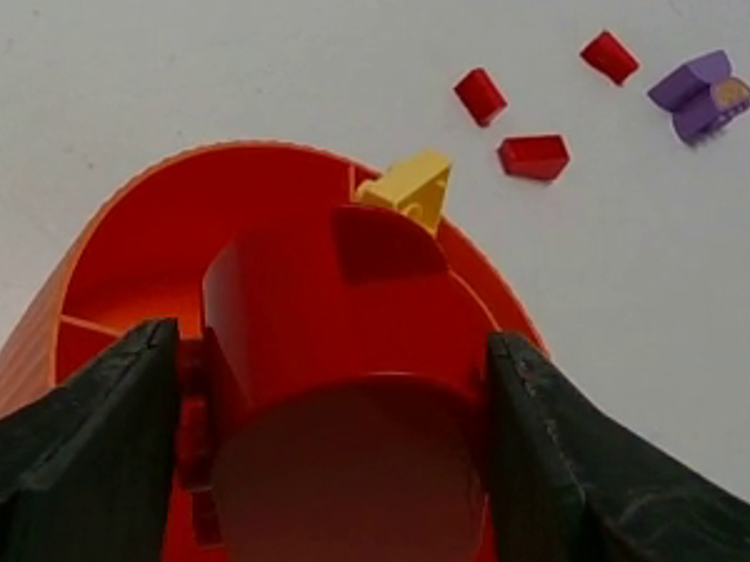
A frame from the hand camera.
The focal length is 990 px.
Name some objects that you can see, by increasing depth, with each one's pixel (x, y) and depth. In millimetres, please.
yellow block: [416, 186], 261 mm
purple block: [681, 86], 614 mm

